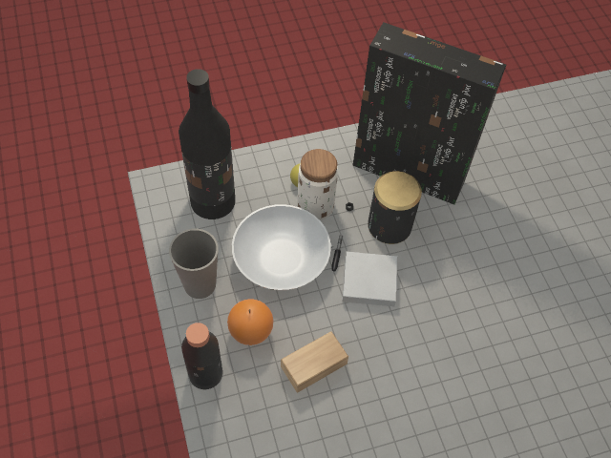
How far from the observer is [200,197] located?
1.23 meters

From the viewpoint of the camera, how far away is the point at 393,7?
8.188 feet

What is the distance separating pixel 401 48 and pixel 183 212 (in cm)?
45.3

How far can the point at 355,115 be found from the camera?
2.25 m

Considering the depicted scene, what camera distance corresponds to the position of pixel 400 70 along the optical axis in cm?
111.9

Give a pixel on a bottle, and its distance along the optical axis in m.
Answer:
(201,357), 1.038 m

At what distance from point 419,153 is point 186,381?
0.51 metres

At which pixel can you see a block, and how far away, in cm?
[314,362], 112.3 cm

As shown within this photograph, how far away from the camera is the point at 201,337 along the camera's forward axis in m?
1.02

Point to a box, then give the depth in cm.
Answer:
(369, 279), 121.2 cm

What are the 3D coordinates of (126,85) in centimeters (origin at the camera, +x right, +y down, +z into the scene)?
(-53.0, -42.5, 228.1)

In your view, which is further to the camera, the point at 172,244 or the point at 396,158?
the point at 396,158

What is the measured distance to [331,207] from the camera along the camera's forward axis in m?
1.27

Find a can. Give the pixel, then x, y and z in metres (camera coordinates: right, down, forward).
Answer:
(393, 207), at (0.135, -0.033, 1.179)

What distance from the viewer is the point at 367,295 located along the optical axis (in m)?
1.20

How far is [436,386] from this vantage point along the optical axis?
1143 mm

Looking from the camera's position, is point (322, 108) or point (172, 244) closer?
point (172, 244)

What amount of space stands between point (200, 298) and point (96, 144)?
1.10 meters

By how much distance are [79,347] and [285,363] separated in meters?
0.89

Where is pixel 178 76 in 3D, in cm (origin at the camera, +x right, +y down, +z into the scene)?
(-38.1, -45.6, 230.6)

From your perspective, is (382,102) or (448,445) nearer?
(448,445)
